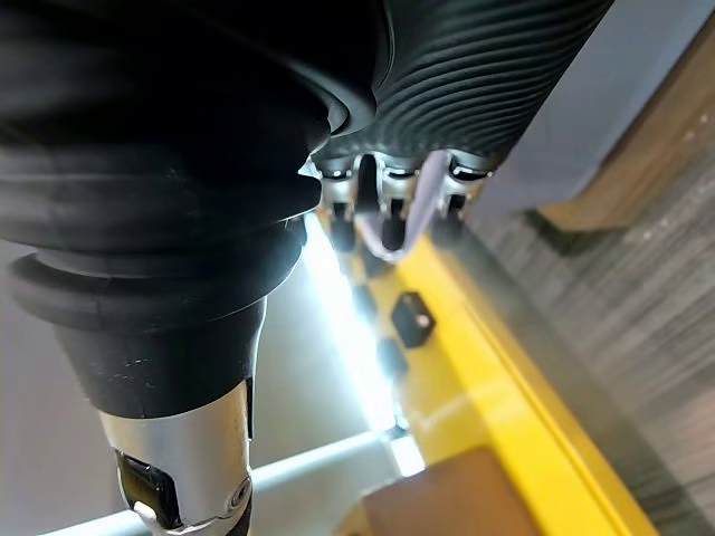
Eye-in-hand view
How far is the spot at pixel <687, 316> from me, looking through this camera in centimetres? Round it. about 55 centimeters
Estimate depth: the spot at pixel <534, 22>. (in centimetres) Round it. about 6 centimeters
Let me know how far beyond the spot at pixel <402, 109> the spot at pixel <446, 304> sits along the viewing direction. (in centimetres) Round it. about 67 centimeters
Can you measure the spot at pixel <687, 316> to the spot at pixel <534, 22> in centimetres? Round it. about 73 centimeters
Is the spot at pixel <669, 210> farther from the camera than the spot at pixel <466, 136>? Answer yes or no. yes
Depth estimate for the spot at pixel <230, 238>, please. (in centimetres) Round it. about 6 centimeters
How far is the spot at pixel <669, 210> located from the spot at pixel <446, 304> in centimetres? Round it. about 41 centimeters
